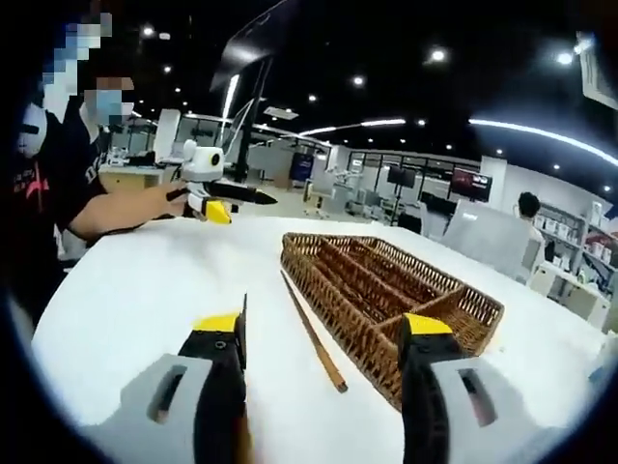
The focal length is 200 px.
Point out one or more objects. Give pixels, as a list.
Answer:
- person [68, 184]

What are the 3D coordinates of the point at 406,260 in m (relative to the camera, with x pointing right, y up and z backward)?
(0.188, -0.079, -0.415)

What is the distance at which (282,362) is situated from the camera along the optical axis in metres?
0.170

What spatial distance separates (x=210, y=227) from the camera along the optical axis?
0.456 metres

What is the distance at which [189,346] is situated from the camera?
6.5 centimetres

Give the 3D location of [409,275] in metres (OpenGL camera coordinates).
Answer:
(0.153, -0.088, -0.317)

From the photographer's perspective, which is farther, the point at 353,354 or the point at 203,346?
the point at 353,354

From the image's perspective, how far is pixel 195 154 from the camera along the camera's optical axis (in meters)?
0.301

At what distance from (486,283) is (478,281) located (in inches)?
1.48

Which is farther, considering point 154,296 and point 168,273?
point 168,273

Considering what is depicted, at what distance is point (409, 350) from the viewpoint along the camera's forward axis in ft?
0.237

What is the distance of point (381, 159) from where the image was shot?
5170mm

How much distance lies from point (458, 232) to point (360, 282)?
864 mm

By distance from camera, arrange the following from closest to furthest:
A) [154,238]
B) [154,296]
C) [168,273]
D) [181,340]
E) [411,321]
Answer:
[411,321]
[181,340]
[154,296]
[168,273]
[154,238]

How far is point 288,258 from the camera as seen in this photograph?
13.39 inches

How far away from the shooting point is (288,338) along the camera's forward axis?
207mm

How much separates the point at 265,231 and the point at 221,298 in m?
0.304

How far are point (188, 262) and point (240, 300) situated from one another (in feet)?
0.407
